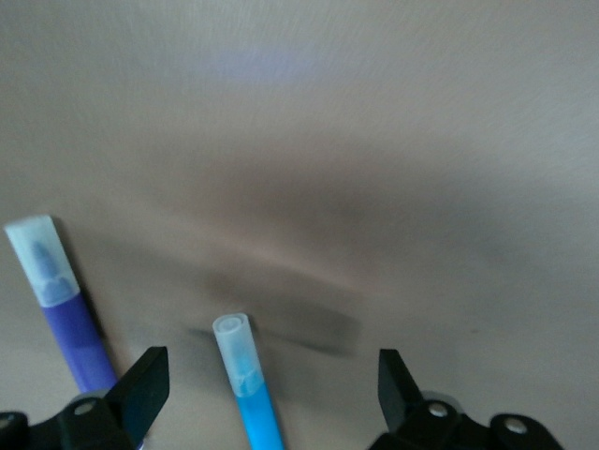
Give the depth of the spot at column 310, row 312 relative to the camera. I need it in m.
~0.157 meters.
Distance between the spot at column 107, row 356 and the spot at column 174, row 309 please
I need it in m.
~0.043 meters.
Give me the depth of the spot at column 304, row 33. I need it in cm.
~12.0 centimeters.
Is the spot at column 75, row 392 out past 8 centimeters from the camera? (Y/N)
Y.
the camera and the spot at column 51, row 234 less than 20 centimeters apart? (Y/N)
Y.
